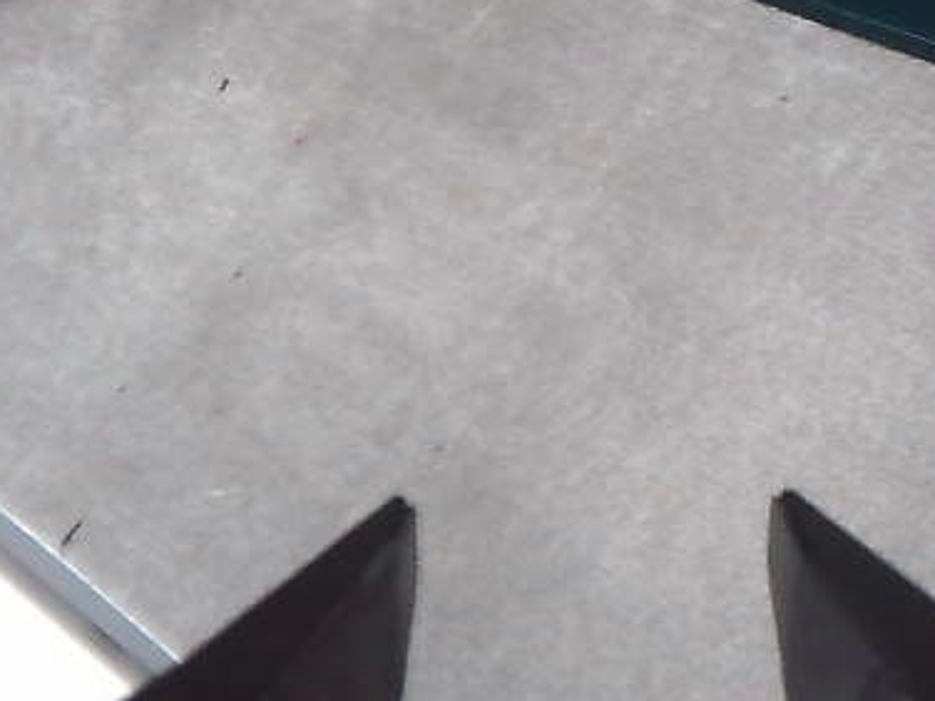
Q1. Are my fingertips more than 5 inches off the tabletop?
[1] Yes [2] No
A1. [1]

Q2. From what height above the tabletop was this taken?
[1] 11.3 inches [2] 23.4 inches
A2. [1]

